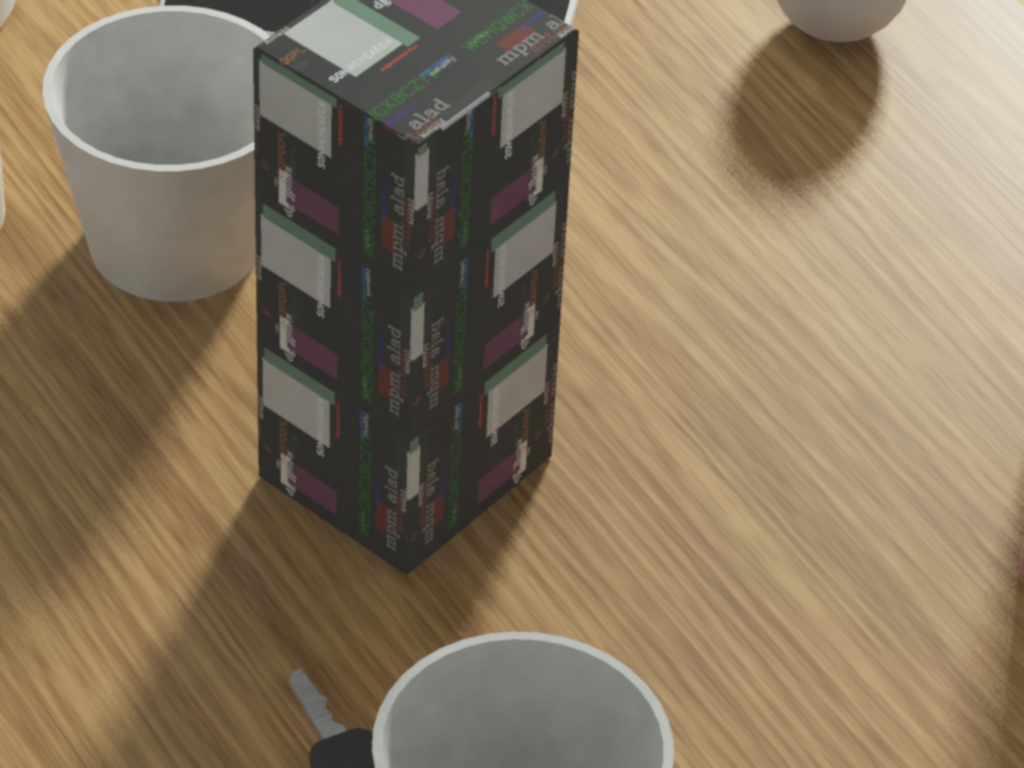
Prompt: Is the cup at [160, 116] at a shallower depth than the box at [410, 259]?
Response: No.

Prompt: How much distance separates the camera from point [870, 147]? Answer in feet.
Response: It's 4.8 ft away.

Prompt: Point [548, 0] farther than point [419, 333] by? Answer in feet.
Response: About 0.9 ft.

